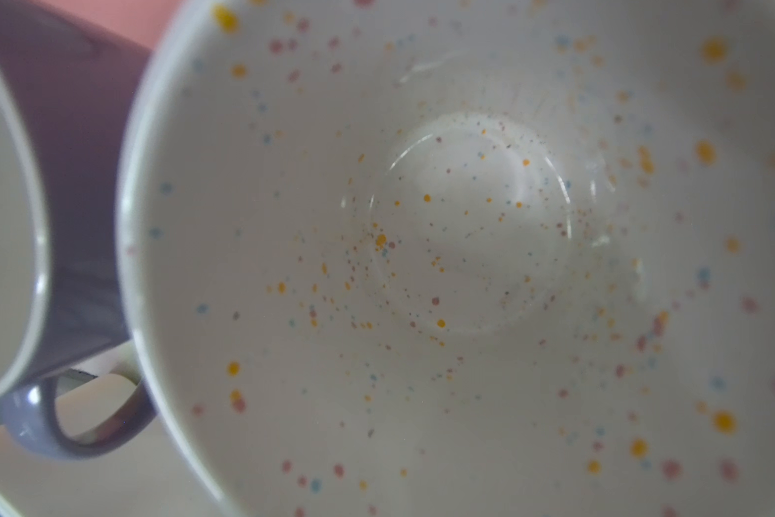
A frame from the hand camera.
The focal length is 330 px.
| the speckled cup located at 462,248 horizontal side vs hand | right |
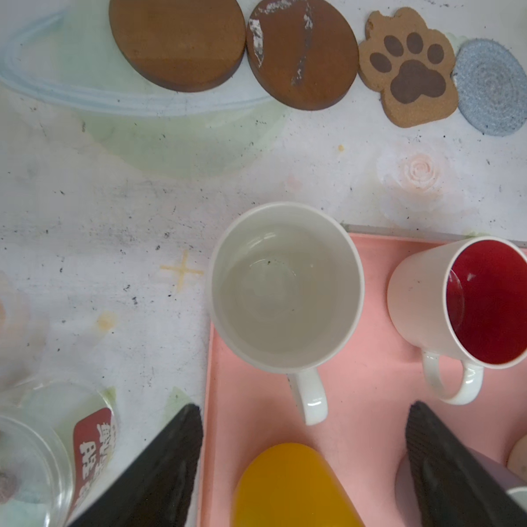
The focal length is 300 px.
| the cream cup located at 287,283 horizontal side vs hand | left |
